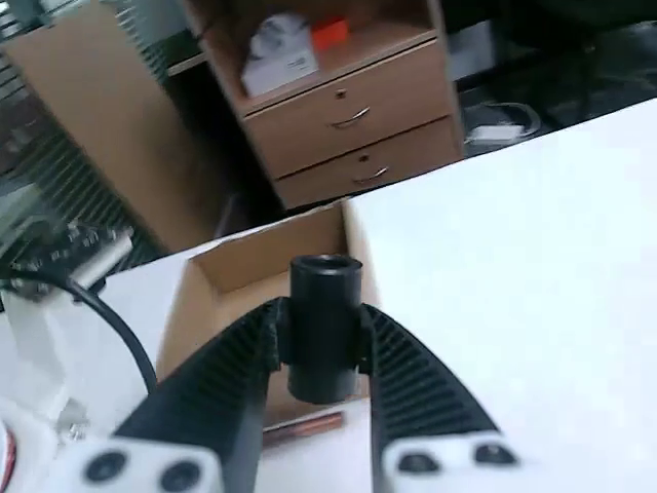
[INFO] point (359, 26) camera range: 1.061 m.
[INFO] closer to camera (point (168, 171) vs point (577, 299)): Point (577, 299).
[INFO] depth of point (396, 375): 0.102 m.
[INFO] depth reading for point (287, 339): 0.131 m.
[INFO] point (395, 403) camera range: 0.092 m.
